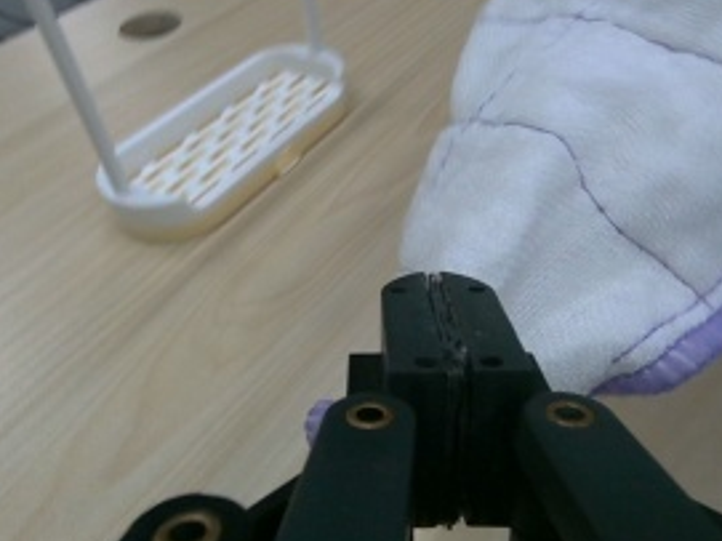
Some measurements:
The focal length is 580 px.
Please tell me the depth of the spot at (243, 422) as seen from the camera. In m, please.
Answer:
It's roughly 0.224 m from the lens.
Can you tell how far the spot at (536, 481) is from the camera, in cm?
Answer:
Depth: 6.0 cm.
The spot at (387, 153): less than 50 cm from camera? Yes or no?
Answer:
yes
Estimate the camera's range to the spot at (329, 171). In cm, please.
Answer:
That's 32.6 cm.
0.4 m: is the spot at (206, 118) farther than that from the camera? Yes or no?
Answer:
no
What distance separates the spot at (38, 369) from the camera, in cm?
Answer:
The spot at (38, 369) sits about 24.7 cm away.
